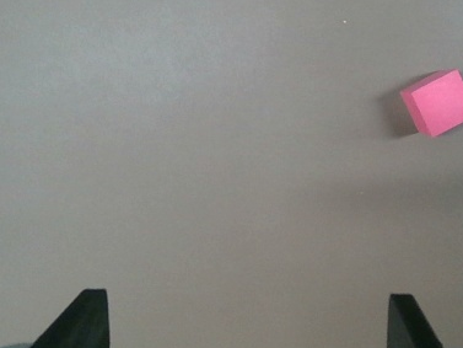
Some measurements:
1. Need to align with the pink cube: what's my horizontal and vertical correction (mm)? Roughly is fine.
Right by 196 mm, then up by 70 mm
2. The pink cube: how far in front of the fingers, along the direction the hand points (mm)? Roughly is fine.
394 mm
